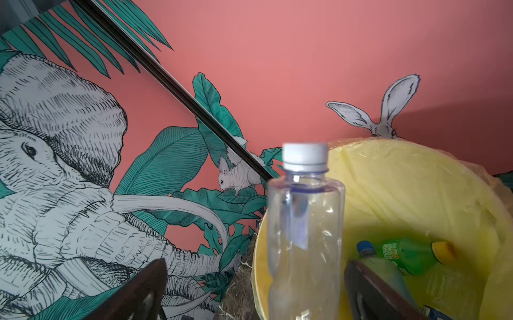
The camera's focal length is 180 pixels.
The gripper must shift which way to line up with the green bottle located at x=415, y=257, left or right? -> right
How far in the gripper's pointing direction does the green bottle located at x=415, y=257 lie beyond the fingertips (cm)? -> 14.5
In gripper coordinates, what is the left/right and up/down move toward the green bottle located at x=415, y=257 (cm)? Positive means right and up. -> [27.0, -17.6]
